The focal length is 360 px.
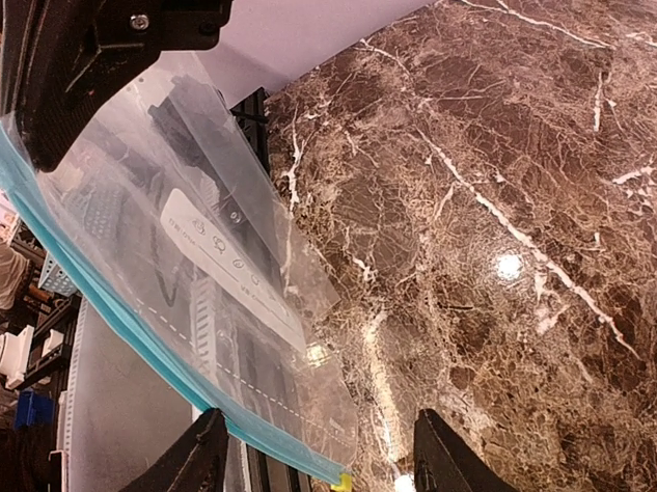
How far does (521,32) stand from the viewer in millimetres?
326

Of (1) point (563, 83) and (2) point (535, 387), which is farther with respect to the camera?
(1) point (563, 83)

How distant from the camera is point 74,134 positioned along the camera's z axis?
73 mm

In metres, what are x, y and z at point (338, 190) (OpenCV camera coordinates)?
(0.011, -0.056, 0.356)

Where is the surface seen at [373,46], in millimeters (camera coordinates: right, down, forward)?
(67, -294, 466)

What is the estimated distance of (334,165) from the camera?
0.377 metres

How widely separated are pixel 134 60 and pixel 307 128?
1.186 feet

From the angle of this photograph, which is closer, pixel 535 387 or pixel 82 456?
pixel 535 387

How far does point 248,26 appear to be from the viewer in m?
0.484

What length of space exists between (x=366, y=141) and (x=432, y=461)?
0.337m

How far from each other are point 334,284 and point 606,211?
229 mm

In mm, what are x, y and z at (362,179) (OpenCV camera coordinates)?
(34, -66, 346)

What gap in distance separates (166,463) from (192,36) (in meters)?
0.140

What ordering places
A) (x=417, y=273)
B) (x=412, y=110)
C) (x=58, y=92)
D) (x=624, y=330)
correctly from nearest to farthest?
(x=58, y=92) → (x=624, y=330) → (x=417, y=273) → (x=412, y=110)

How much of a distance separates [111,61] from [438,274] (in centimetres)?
24.1

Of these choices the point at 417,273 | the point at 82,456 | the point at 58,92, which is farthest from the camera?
the point at 82,456

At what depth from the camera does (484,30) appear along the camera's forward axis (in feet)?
1.181

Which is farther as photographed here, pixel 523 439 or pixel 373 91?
pixel 373 91

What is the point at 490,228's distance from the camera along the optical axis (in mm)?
251

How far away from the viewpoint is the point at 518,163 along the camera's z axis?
10.29 inches

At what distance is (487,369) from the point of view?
0.206 meters

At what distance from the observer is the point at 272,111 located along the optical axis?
515mm

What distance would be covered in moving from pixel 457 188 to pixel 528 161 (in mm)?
67
